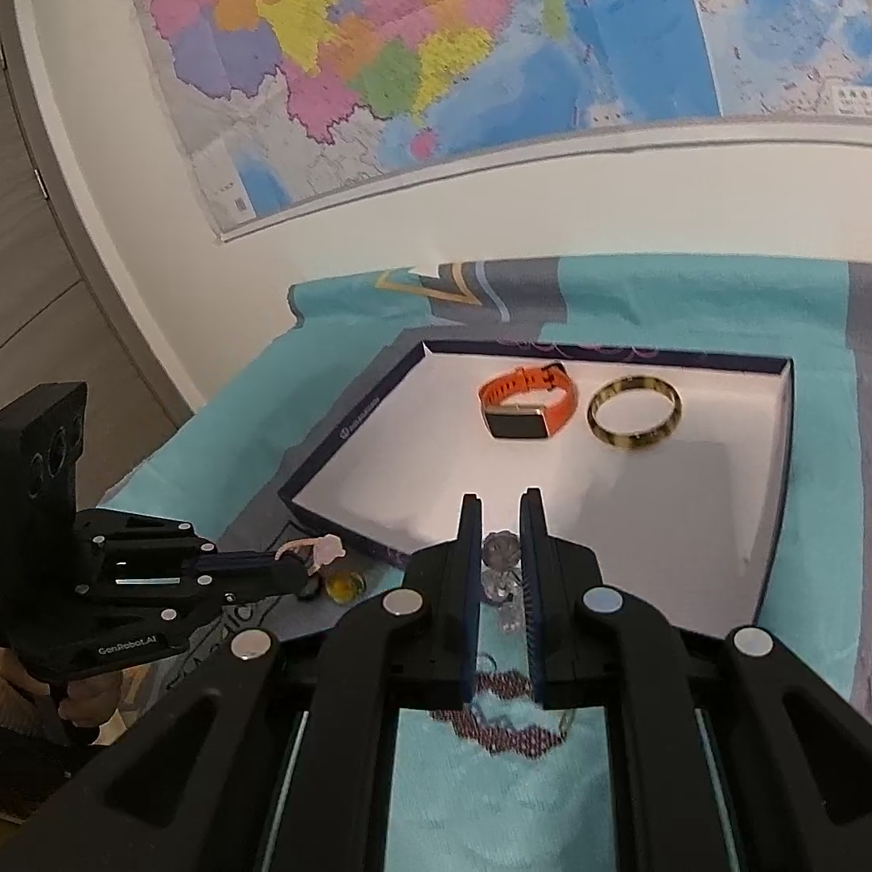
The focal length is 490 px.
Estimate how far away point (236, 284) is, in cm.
79.2
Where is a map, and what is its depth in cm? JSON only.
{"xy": [355, 15], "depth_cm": 35.7}
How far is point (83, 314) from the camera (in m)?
1.022
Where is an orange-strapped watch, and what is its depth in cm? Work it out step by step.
Location: (509, 421)
Opposite edges: (482, 410), (577, 397)
Size in pixels = sqrt((577 - 482)^2 + (410 - 397)^2) = 96 px
Physical size ≈ 6.3 cm
Distance = focal length * physical size / size in pixels = 490 * 6.3 / 96 = 32.2 cm
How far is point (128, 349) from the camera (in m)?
1.161
